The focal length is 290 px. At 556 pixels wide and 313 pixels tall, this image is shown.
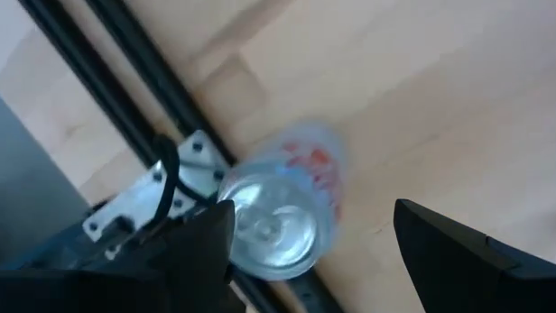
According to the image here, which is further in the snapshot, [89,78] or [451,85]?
[89,78]

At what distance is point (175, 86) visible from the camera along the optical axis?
261 mm

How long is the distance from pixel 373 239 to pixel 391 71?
5.92 inches

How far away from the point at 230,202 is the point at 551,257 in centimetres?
28.2

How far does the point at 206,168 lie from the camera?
26.9 centimetres

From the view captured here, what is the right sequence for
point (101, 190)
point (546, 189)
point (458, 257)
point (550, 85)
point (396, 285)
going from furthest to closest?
point (101, 190), point (396, 285), point (546, 189), point (550, 85), point (458, 257)

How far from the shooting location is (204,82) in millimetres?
266

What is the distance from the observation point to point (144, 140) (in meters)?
0.283

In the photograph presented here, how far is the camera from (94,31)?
277 mm

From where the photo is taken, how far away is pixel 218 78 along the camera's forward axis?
0.261 metres

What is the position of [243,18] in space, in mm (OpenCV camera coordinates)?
(-28, -113, 240)

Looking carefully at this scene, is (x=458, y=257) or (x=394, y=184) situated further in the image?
(x=394, y=184)

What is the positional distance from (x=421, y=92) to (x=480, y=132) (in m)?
0.055

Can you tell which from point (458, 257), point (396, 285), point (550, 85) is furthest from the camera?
point (396, 285)

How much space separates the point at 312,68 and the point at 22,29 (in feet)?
0.950

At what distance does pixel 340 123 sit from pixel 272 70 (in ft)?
0.238

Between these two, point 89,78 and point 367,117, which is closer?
point 367,117

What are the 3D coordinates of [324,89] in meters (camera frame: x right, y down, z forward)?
(0.038, -0.055, 0.240)

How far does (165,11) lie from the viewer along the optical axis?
10.05 inches

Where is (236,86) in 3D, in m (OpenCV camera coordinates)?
(-0.036, -0.062, 0.259)

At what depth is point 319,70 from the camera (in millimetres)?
237

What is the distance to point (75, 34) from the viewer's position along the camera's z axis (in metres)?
0.276

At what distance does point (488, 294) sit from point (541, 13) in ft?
0.720
